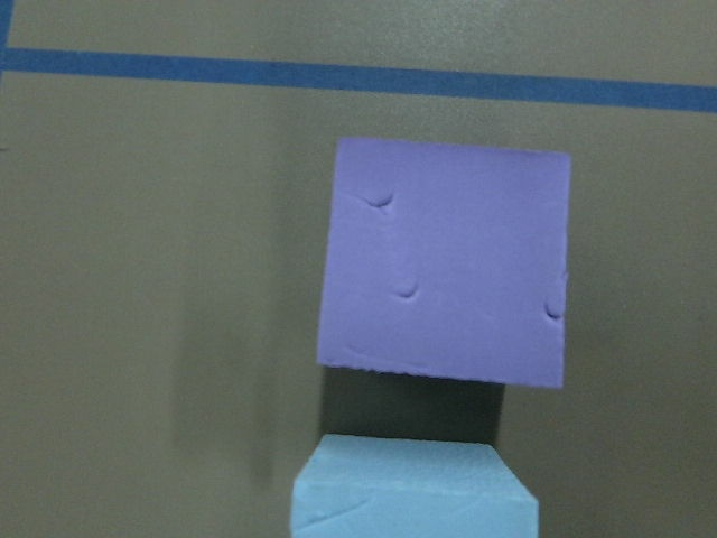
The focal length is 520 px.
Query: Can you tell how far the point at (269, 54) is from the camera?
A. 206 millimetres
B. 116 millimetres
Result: A. 206 millimetres
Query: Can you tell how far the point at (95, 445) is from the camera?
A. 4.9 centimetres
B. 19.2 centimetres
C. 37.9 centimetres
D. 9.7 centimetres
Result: B. 19.2 centimetres
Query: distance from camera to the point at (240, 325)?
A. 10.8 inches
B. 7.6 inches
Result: B. 7.6 inches
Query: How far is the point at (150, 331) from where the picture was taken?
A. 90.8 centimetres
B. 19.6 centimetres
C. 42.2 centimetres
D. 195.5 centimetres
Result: B. 19.6 centimetres
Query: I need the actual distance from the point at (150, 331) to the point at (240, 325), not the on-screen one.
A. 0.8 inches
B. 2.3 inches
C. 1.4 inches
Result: C. 1.4 inches
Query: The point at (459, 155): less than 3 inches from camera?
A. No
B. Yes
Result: A. No
